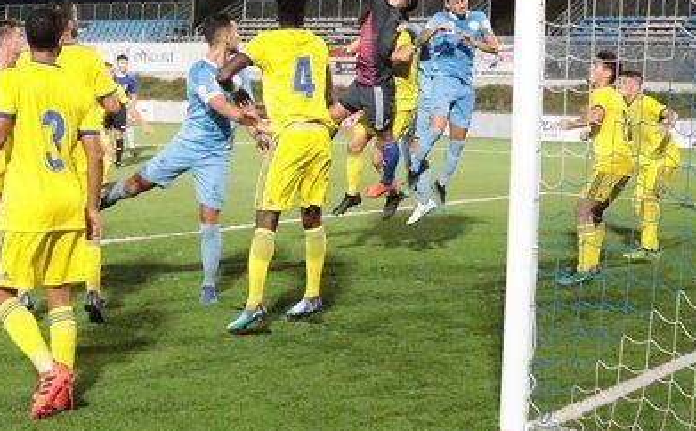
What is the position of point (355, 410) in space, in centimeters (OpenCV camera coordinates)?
(3, 101, 586)

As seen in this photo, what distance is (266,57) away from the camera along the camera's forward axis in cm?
754

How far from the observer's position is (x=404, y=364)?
22.8 feet

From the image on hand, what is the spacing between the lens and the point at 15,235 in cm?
537

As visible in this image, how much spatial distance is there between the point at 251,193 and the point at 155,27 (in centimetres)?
4164

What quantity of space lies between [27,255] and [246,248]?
598 cm

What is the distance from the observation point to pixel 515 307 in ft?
18.6

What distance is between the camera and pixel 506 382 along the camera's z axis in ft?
18.6

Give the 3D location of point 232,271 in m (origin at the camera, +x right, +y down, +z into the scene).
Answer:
(-1.05, 0.50, 9.94)

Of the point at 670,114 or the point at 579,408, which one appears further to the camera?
the point at 670,114

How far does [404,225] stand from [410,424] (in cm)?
787

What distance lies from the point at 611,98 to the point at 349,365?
4786 millimetres

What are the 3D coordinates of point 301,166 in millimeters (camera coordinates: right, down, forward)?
(-324, -340, 7631)

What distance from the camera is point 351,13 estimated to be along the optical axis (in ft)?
173

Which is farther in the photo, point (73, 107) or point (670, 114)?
point (670, 114)

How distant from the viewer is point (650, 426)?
595cm

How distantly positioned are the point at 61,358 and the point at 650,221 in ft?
26.2

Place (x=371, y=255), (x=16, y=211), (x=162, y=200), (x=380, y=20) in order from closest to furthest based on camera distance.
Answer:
(x=16, y=211) < (x=380, y=20) < (x=371, y=255) < (x=162, y=200)

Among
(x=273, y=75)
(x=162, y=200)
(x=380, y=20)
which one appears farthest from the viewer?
(x=162, y=200)

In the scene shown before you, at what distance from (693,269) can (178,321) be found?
19.4ft

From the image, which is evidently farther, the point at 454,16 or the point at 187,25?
the point at 187,25

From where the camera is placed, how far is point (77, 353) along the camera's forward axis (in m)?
6.89

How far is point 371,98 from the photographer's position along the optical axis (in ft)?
32.7
